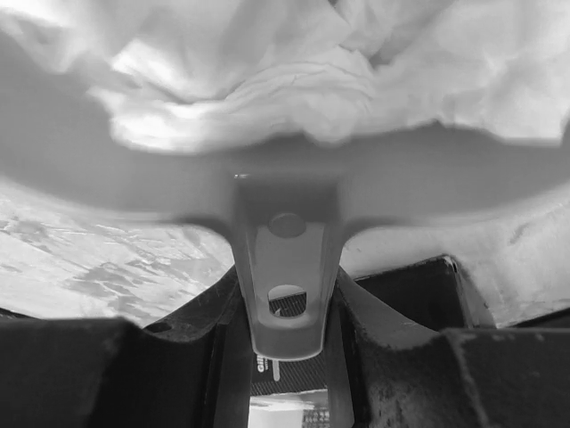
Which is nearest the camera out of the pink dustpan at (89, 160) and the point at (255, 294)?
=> pink dustpan at (89, 160)
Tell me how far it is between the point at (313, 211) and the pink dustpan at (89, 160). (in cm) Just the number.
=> 5.3
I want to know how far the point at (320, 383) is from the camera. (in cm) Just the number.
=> 16.4
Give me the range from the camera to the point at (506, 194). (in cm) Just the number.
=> 7.4
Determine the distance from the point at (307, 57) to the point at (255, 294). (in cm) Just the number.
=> 7.0
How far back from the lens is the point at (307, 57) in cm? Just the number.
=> 7.3
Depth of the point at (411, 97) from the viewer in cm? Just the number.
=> 7.9
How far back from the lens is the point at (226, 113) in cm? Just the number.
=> 7.6
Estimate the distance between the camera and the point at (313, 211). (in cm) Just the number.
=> 9.1
